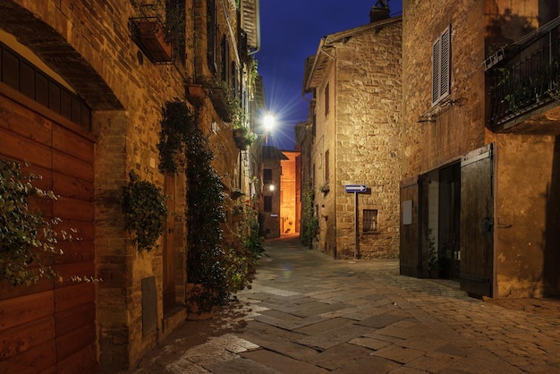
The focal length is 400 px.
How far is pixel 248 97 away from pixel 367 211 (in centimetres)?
617

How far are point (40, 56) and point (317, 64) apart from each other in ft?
46.6

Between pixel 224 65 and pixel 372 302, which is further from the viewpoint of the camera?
pixel 224 65

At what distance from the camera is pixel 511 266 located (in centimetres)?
634

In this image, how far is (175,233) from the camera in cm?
555

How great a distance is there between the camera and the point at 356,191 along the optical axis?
1418cm

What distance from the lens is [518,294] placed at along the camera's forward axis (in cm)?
635

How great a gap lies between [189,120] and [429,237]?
639cm

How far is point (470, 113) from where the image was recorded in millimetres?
6977

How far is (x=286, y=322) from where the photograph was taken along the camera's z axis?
5.32m

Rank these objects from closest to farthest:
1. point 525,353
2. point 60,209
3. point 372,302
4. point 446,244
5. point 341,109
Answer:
point 60,209 < point 525,353 < point 372,302 < point 446,244 < point 341,109

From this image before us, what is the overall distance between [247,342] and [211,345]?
0.41 metres

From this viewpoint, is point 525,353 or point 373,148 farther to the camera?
point 373,148

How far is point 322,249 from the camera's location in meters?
16.9

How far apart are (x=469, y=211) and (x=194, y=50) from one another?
5439 millimetres

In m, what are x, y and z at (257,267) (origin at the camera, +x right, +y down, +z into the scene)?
(-0.65, 2.28, 11.27)

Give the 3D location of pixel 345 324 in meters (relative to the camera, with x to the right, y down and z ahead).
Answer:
(0.86, 1.80, 5.18)

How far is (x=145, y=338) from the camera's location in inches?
159

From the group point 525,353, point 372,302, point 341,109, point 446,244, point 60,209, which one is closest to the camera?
point 60,209

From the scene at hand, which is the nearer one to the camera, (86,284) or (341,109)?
(86,284)

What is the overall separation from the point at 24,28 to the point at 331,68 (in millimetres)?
13845

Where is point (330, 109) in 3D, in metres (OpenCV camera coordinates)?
(1.97, -3.01, 15.41)

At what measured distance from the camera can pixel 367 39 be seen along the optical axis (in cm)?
1441
